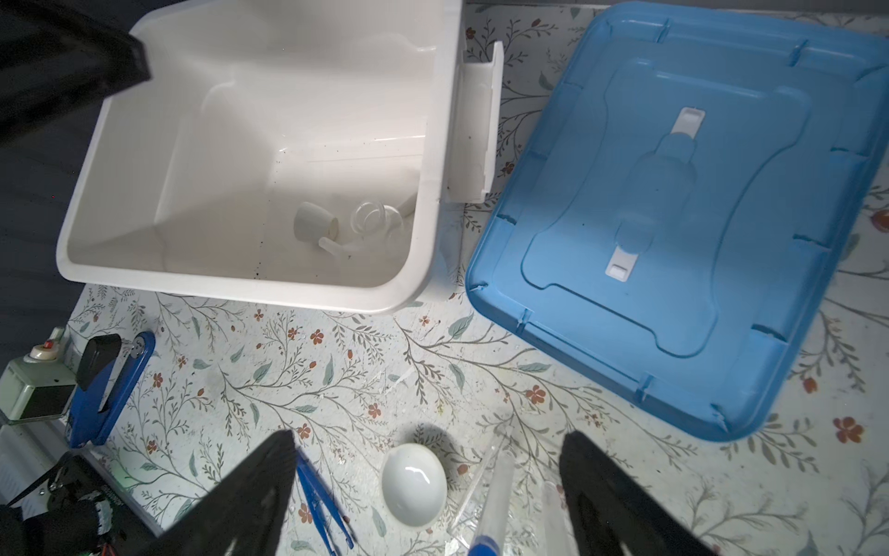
forward distance from the gripper tips along the tool axis to the blue lid @ <674, 216> ... 20.1 centimetres
sideways offset of the blue lid @ <674, 216> from fingertips ... right by 22.0 centimetres
hand-cam up/down offset from the gripper axis to the blue lid @ <674, 216> ... up by 0.4 centimetres
